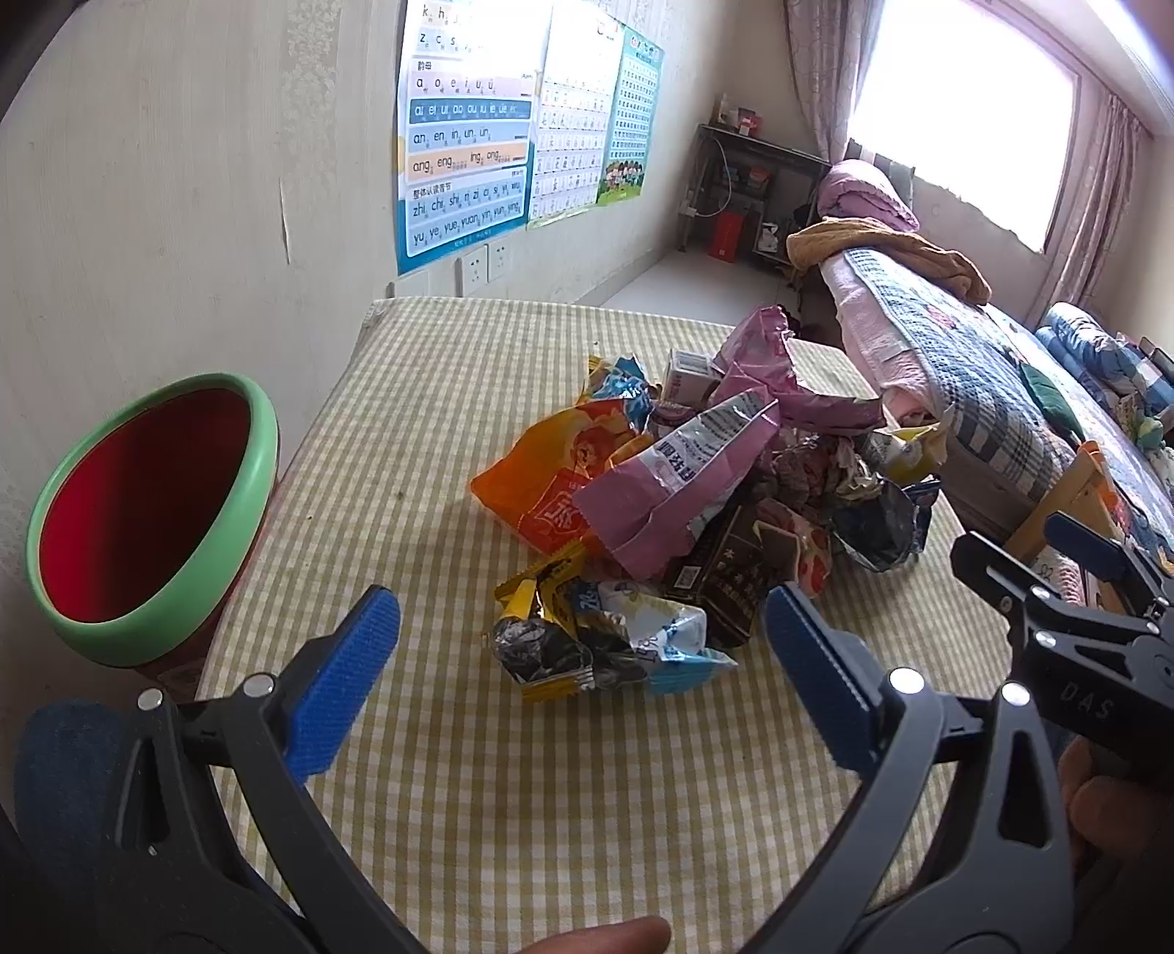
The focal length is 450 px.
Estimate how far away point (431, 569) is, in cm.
22.5
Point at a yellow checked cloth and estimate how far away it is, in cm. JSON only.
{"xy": [503, 823], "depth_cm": 13.9}
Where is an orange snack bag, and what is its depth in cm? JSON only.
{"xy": [560, 452], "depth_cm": 24.7}
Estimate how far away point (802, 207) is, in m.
2.01
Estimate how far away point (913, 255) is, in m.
1.09
